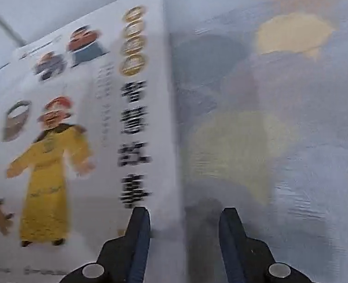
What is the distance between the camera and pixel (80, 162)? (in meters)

I'd estimate 0.158 m.

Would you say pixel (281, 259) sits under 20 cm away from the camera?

yes

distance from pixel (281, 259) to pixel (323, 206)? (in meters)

About 0.029 m apart.

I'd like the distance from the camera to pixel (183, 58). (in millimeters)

Around 172 mm.

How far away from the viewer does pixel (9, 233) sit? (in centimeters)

I'd estimate 15.4 cm.

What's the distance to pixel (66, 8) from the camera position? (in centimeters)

Close to 23.2 cm.

